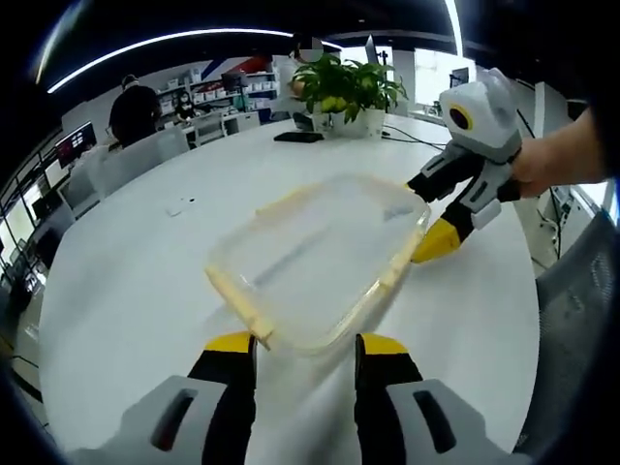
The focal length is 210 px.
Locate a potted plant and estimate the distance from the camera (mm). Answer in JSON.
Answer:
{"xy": [339, 88], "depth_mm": 513}

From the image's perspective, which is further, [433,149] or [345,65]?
[433,149]

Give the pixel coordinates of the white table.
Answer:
[125,291]

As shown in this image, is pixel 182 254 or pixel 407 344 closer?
pixel 407 344

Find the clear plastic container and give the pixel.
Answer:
(321, 254)

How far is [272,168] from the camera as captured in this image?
434 mm

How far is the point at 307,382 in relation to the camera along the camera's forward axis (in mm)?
123

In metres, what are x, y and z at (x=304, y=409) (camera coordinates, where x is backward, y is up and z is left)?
(-0.106, -0.117, 0.002)

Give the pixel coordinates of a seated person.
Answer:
[136, 102]

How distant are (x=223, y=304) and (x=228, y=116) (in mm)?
3599

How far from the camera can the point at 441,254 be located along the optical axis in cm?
14.8

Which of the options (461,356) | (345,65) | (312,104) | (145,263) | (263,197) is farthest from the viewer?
(312,104)

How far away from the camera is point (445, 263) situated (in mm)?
197

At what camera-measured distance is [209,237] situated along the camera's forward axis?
10.09 inches

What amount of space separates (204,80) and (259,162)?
18.124 ft

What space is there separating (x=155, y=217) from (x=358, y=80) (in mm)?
659

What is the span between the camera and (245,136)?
2.646 feet

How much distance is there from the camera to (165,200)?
14.74 inches

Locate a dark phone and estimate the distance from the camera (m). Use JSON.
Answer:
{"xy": [295, 139], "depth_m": 0.627}

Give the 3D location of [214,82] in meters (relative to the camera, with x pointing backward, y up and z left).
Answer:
(-3.709, 4.044, 2.380)

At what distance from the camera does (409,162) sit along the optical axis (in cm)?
44.9

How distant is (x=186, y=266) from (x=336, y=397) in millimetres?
212
